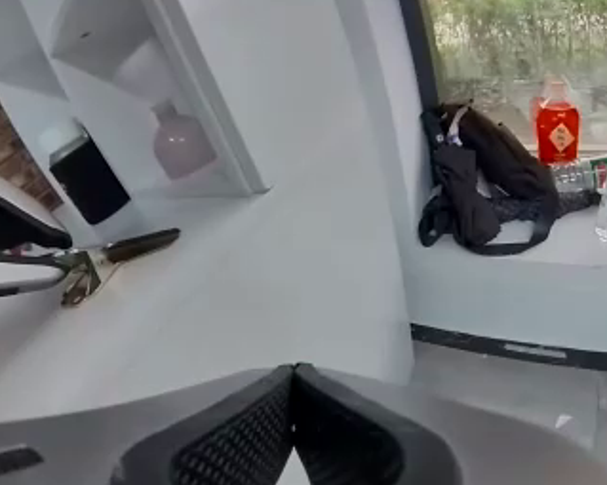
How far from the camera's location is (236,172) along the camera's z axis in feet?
0.739

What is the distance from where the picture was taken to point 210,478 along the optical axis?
0.202 feet

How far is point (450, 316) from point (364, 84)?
1.917 feet

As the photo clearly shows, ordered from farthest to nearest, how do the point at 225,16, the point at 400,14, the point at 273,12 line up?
the point at 400,14, the point at 273,12, the point at 225,16

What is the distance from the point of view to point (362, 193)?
379mm

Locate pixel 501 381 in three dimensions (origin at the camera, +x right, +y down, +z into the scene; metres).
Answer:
(0.531, 0.381, 0.652)

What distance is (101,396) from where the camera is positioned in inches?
5.32

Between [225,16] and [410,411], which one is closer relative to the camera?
[410,411]

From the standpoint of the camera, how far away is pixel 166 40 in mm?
165

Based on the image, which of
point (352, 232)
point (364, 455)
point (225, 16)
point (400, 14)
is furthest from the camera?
point (400, 14)

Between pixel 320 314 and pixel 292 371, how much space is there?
217 mm

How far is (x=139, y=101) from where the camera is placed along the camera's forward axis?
378mm

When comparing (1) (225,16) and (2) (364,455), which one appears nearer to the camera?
(2) (364,455)

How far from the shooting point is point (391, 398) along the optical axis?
0.078m

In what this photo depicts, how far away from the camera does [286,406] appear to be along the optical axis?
3.98 inches

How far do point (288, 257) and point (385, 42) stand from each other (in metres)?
0.401

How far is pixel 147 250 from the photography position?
224 millimetres

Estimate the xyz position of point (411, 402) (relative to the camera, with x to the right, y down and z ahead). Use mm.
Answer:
(31, 46, 75)

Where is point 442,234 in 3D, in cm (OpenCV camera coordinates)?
(31.1, -1.5, 60.9)

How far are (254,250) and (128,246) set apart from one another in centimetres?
10.8

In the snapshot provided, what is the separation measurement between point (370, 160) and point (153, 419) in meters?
0.386
